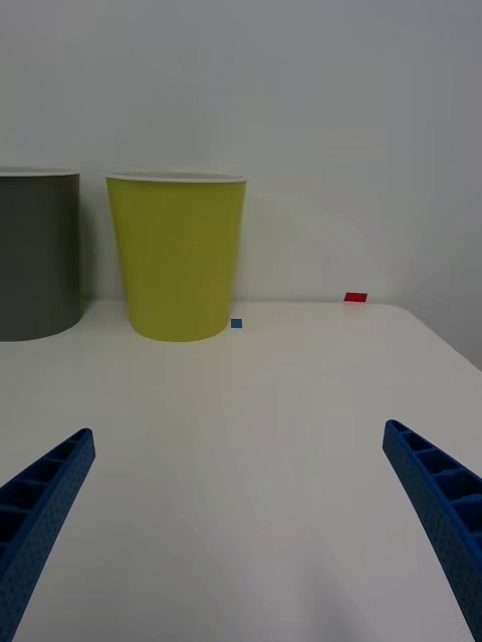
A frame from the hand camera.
Ranking point <229, 218> and point <227, 560> by distance from the camera, which comes out farther? Answer in JSON.
=> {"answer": "point <229, 218>"}
Which is farther away in this picture, the gray bin at <36, 256> or point <62, 598>? Answer in JSON.
=> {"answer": "gray bin at <36, 256>"}
Distance, point <62, 598> to point <254, 568>, in cm? Answer in JSON.
=> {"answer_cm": 12.5}
Distance from camera: which is greater, point <417, 547> or point <300, 370>? Answer in JSON.
=> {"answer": "point <300, 370>"}
Quick sanity check: the light green bin at <180, 256> more than 38 centimetres out from the camera? Answer in JSON.
=> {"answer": true}
Who is nearer to the camera, point <146, 343> or point <254, 568>? Answer in JSON.
=> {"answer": "point <254, 568>"}
